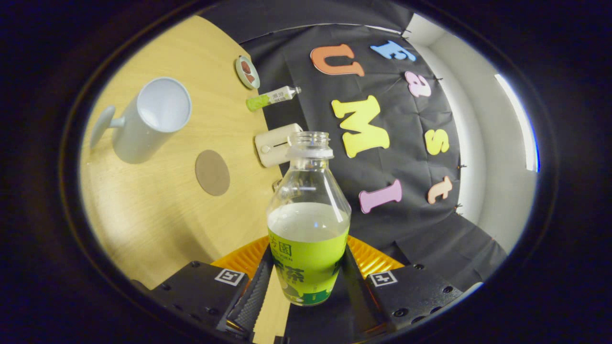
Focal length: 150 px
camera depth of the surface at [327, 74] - 0.65 m
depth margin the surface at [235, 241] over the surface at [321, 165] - 0.18 m
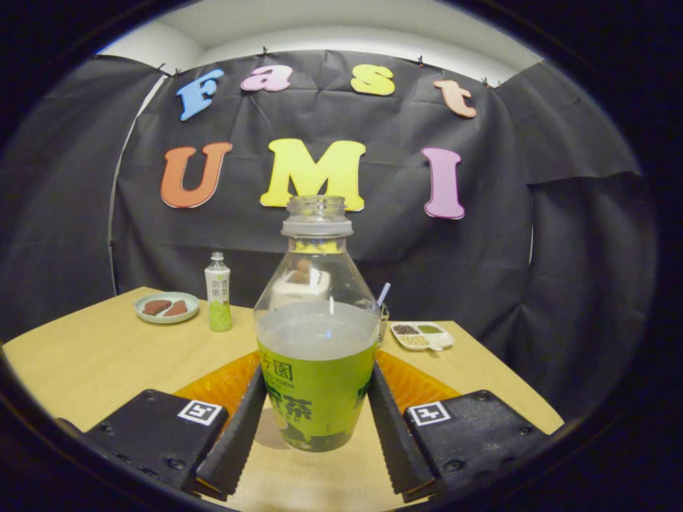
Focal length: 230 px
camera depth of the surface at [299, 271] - 0.10 m
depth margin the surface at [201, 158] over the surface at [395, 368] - 0.56 m
